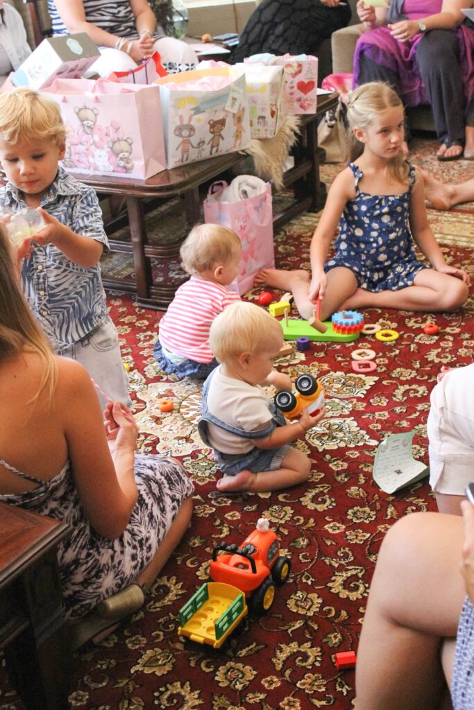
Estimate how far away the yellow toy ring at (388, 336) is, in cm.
242.0
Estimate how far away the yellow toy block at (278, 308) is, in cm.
257.8
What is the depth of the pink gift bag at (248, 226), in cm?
276.0
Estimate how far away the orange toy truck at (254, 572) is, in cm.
150.4
